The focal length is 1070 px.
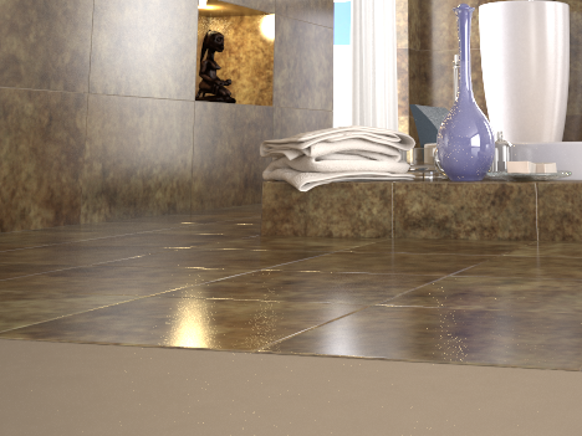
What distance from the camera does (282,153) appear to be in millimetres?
2617

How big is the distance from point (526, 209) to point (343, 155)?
1.54ft

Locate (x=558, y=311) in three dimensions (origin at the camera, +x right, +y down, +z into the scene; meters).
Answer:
(0.33, 0.12, 1.39)

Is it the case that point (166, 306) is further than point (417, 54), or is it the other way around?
point (417, 54)

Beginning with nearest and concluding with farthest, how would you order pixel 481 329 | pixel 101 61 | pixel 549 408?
1. pixel 549 408
2. pixel 481 329
3. pixel 101 61

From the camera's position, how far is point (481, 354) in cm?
113

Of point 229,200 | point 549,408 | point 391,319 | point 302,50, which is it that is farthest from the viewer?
point 302,50

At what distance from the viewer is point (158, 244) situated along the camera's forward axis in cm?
249

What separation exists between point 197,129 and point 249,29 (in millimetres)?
696

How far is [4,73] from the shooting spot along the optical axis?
111 inches

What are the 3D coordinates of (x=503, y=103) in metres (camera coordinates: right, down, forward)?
(1.02, -0.52, 5.23)

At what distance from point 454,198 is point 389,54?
2862 mm

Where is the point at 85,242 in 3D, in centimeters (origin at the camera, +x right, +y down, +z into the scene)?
(-45, 4, 255)

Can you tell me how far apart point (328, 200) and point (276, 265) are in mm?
617

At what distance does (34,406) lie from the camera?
3.21 ft

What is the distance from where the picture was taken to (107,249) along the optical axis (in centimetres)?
239

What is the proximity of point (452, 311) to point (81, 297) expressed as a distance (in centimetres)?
53

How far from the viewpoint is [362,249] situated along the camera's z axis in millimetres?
2278

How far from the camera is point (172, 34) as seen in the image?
3.53 metres

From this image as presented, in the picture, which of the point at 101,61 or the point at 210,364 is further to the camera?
the point at 101,61

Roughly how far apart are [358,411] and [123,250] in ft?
4.88

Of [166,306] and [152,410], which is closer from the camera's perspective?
[152,410]

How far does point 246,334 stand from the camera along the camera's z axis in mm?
1282
